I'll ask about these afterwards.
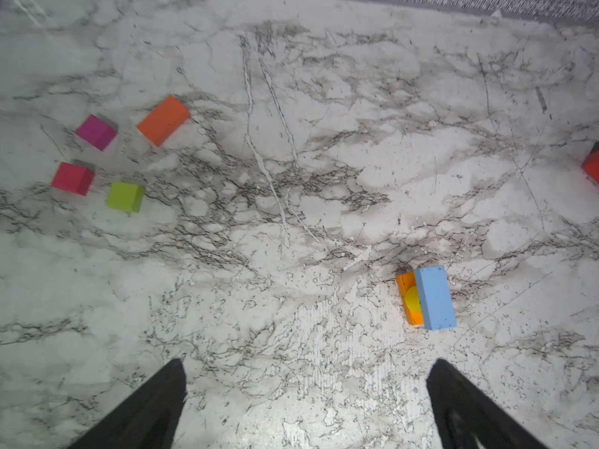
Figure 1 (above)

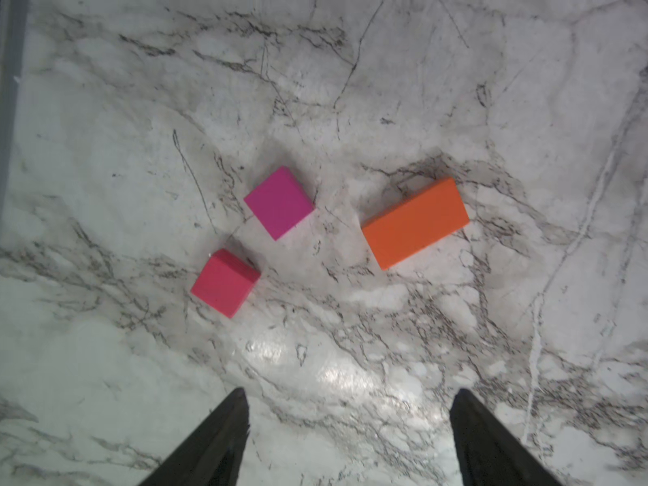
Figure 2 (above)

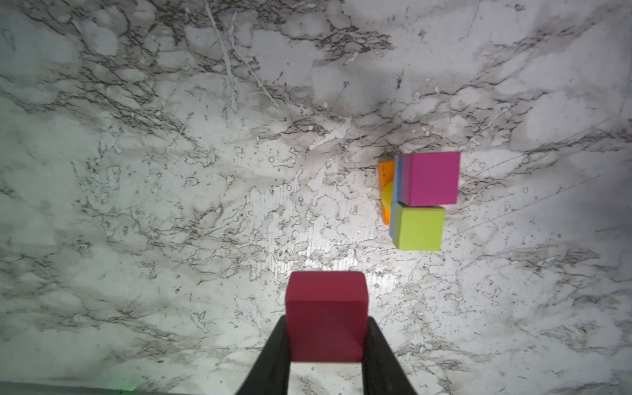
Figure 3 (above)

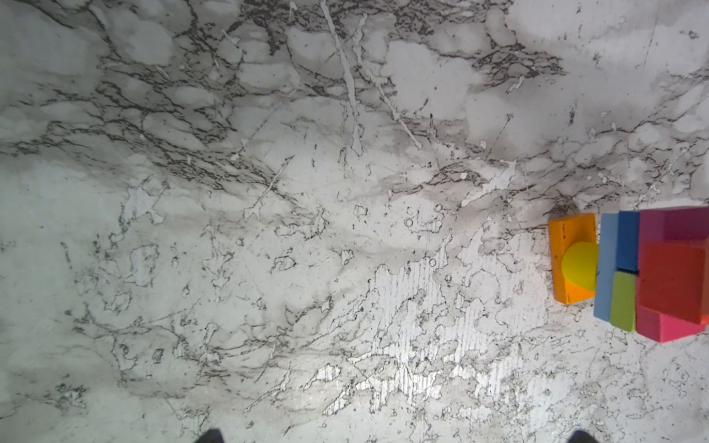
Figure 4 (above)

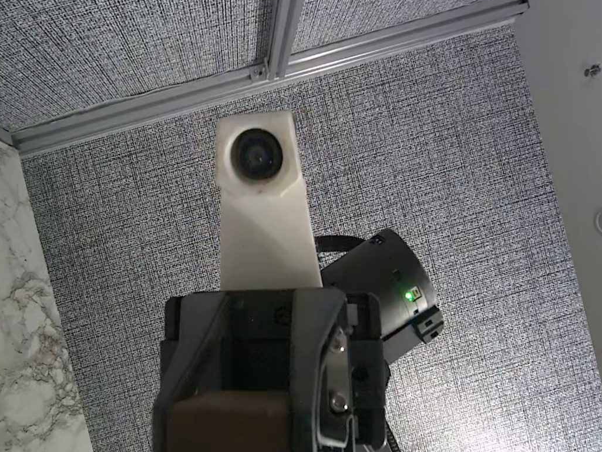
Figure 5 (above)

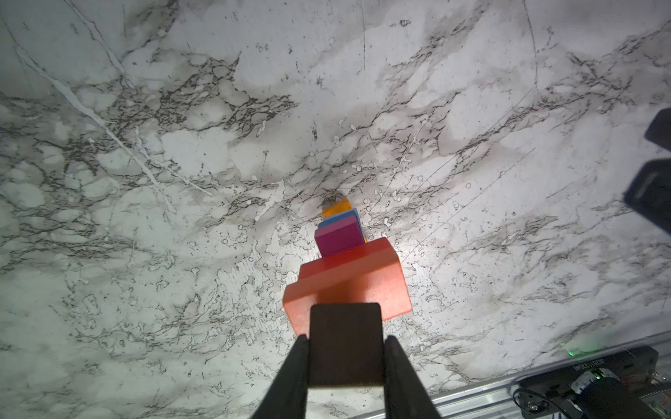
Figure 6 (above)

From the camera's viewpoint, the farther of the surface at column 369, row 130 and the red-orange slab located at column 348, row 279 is the surface at column 369, row 130.
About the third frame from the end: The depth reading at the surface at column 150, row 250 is 21 cm.
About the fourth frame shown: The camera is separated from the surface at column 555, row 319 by 25 cm.
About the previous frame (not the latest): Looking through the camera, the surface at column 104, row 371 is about 67 cm away.
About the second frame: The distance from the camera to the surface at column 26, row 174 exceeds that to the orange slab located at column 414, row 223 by 3 cm.
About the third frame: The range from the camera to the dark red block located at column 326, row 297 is 8 cm.
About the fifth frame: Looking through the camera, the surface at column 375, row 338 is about 18 cm away.
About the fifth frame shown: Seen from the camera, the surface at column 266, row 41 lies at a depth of 66 cm.
